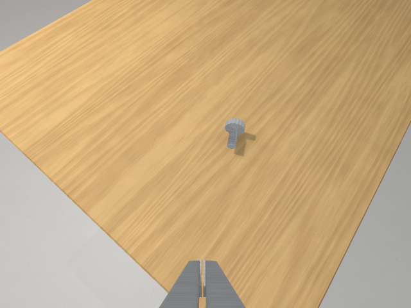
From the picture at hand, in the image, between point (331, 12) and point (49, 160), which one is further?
point (331, 12)

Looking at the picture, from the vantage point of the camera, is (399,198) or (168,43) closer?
(168,43)

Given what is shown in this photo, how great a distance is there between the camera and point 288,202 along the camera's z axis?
329 mm

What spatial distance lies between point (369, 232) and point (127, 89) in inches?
43.71

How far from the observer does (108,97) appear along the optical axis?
0.413 m

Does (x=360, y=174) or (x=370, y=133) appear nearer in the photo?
(x=360, y=174)

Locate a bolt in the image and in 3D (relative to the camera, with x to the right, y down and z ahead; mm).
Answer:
[233, 130], at (40, -33, 359)

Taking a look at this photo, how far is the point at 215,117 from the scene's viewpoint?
0.395 meters

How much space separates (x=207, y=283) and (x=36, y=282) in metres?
1.158

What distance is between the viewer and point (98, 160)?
1.170ft

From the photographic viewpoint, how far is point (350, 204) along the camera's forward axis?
32.9cm

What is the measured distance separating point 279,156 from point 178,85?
0.660 feet

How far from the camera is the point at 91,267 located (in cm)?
98.0

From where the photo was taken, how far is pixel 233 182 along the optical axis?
0.342m

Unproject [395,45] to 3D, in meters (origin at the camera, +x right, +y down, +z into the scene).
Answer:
(0.357, -0.205, 0.482)

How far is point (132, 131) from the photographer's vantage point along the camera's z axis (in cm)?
38.1

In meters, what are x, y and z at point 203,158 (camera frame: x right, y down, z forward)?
(-0.003, 0.007, 0.360)

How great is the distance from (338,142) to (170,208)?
26.0cm
